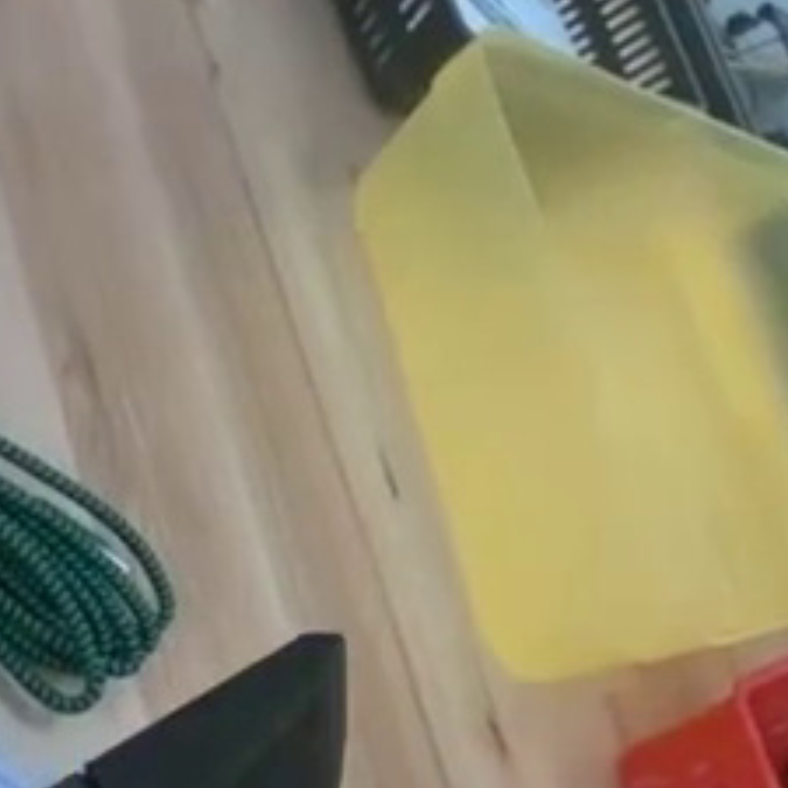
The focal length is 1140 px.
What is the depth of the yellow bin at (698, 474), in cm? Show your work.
Real size ~ 21.4 cm
Opposite edges: (579, 64), (749, 634)
Size in the image = sqrt((749 - 579)**2 + (634 - 64)**2) = 595 px
Distance = focal length * real size / size in the image = 1140 * 21.4 / 595 = 41.0 cm
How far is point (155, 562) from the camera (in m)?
0.25
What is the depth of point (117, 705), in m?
0.24
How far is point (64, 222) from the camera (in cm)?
27.4
